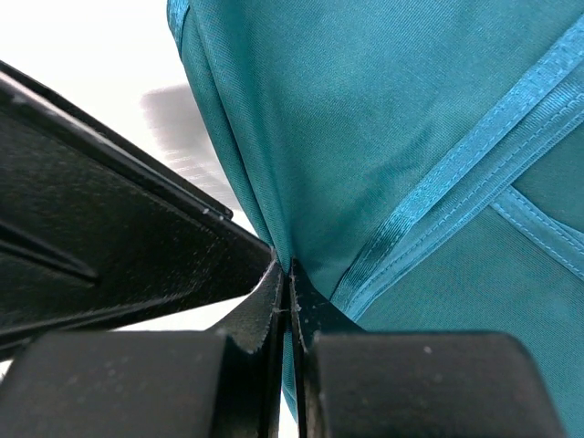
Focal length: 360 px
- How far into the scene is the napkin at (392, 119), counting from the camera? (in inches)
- 5.0 in.
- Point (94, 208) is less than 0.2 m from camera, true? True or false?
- True.
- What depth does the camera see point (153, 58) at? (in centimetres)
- 14.6 cm.
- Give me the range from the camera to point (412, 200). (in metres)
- 0.133 m.
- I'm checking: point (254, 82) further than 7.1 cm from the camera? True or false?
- True.
